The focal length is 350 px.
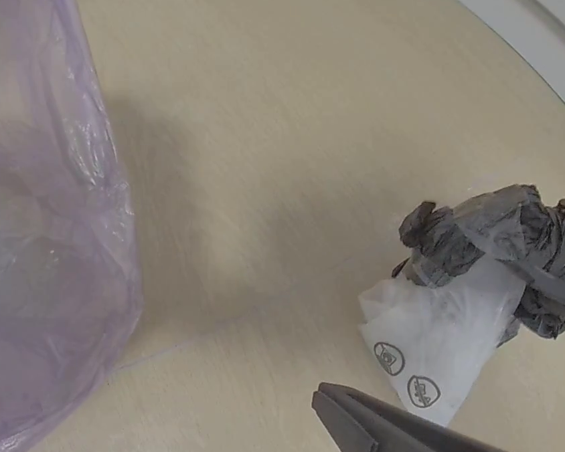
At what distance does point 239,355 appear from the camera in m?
0.24

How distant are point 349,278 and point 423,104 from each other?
0.22 m

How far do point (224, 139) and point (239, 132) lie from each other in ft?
0.06

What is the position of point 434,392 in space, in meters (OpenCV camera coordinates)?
(0.101, 0.101, 0.212)

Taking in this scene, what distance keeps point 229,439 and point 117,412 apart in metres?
0.08

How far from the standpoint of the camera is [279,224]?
0.29 meters

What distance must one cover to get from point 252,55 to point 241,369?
0.32 metres

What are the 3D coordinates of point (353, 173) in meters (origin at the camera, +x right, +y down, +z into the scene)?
(0.064, -0.046, 0.323)

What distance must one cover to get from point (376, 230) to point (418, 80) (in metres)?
0.21

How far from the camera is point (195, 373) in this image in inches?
8.93

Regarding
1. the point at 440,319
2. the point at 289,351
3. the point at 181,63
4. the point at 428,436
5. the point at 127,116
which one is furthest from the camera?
the point at 181,63

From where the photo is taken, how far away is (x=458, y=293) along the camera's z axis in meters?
0.20

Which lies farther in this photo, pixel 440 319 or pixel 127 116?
pixel 127 116

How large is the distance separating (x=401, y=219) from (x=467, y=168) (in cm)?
10.8

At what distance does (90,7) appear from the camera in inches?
14.77

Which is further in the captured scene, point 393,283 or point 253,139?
point 253,139

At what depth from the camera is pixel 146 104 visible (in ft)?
1.03

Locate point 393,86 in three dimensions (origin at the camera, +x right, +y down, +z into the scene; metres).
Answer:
(0.131, -0.150, 0.385)

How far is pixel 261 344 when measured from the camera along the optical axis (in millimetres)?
245

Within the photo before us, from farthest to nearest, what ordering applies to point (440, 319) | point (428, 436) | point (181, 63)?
point (181, 63) → point (440, 319) → point (428, 436)

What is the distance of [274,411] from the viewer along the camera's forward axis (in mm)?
228

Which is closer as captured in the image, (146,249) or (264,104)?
(146,249)

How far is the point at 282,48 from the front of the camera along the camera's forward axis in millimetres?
382
